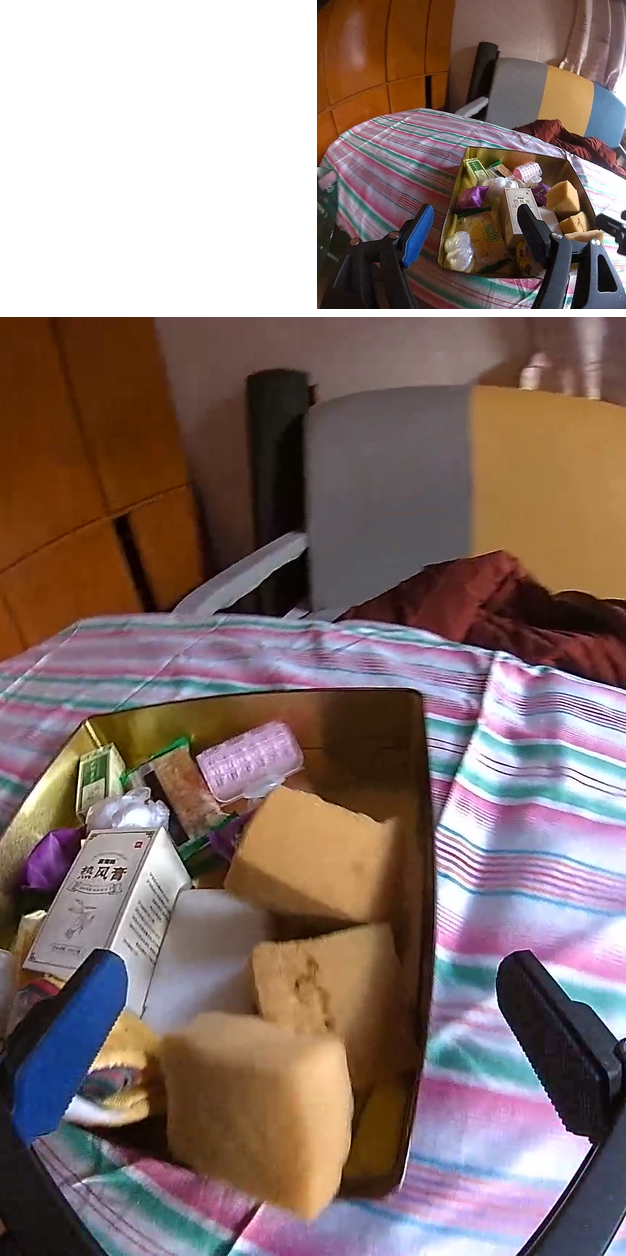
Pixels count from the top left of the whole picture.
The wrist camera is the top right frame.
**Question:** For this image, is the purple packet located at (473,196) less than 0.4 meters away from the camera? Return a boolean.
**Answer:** true

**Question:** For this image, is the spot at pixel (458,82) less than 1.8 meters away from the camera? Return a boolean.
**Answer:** true

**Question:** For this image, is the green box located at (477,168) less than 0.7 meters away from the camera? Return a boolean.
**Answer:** true

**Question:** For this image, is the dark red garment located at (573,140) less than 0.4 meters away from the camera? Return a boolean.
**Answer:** false

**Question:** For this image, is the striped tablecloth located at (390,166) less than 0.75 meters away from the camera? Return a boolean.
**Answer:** true

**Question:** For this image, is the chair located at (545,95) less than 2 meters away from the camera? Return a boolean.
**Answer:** true

